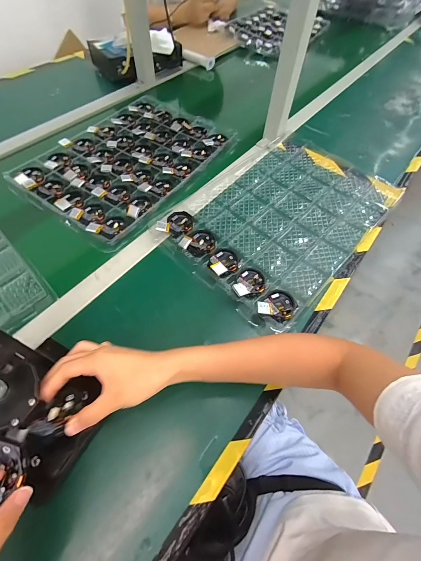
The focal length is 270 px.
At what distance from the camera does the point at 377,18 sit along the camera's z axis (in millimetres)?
1241

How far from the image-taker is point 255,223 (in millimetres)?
525

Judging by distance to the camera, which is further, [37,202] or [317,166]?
[317,166]

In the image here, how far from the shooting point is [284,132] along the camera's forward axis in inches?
25.97

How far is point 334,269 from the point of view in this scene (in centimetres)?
47.3

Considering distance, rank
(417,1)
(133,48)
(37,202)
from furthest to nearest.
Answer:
1. (417,1)
2. (133,48)
3. (37,202)

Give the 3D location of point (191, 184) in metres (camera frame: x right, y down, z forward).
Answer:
(-0.041, -0.204, 0.580)

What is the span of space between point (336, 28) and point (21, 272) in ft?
5.512

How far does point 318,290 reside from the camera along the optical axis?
447mm

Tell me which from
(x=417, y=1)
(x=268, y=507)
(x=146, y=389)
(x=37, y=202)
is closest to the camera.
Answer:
(x=146, y=389)

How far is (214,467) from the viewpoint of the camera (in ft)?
1.047

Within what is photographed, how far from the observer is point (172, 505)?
0.984 feet

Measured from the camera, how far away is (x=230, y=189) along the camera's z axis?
571mm

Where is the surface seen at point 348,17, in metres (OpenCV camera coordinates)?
(0.620, -1.183, 1.220)

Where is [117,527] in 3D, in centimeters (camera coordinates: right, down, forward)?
(-9.8, 26.1, 28.7)

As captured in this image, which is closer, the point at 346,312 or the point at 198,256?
the point at 198,256

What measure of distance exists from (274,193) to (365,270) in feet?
3.350

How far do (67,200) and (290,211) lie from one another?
43.7 centimetres

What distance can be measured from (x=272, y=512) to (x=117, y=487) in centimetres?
24.3

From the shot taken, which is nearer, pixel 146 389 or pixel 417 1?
pixel 146 389

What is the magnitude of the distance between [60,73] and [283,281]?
3.403 feet

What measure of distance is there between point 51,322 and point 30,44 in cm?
229.6

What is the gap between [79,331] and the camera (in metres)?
0.384
